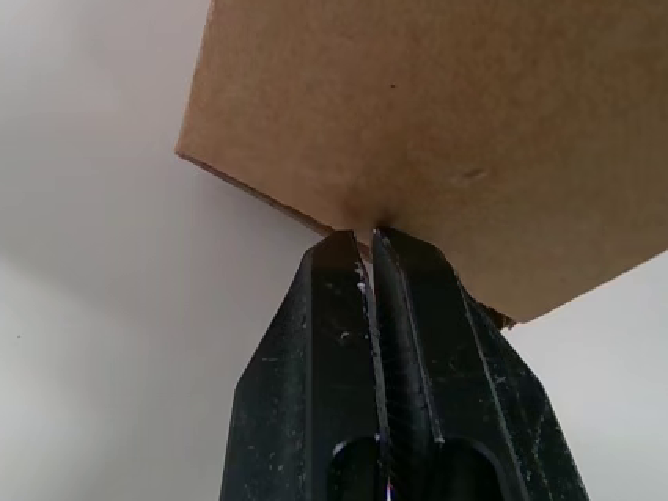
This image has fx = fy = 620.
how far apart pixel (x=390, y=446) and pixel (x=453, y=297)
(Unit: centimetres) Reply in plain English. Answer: Straight-line distance, pixel (x=390, y=446) to pixel (x=453, y=297): 1.9 cm.
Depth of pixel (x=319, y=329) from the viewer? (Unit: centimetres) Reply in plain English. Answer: In this image, the depth of pixel (x=319, y=329) is roughly 6.9 cm.
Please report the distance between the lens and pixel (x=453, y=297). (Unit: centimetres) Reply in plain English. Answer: Relative to the camera, pixel (x=453, y=297) sits at a depth of 7.4 cm.
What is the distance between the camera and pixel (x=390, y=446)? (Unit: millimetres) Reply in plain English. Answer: Pixel (x=390, y=446) sits 67 mm from the camera.
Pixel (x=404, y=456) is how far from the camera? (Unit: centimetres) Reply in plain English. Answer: Looking through the camera, pixel (x=404, y=456) is about 6.5 cm away.
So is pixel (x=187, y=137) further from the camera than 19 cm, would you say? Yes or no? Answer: No
